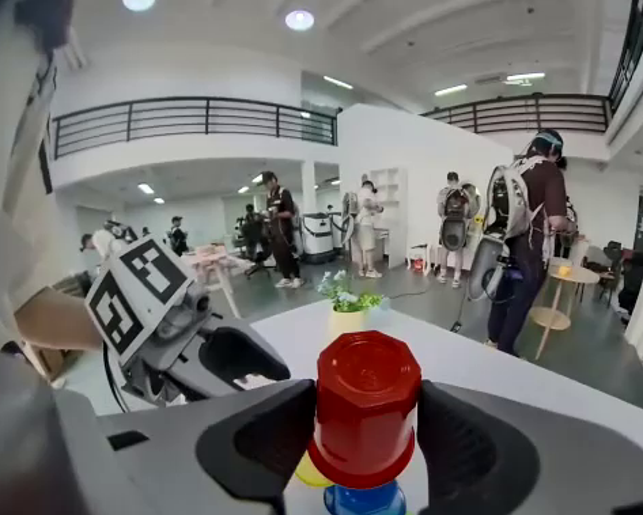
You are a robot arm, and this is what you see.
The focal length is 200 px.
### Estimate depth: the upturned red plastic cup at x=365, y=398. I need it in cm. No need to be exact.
7cm

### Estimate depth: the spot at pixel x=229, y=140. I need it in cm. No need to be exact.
380cm

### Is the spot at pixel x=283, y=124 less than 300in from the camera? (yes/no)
yes

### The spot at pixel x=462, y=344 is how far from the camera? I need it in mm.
427mm

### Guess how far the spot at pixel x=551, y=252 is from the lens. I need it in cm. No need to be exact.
76cm

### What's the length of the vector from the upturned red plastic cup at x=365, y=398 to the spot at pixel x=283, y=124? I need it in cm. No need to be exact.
530cm

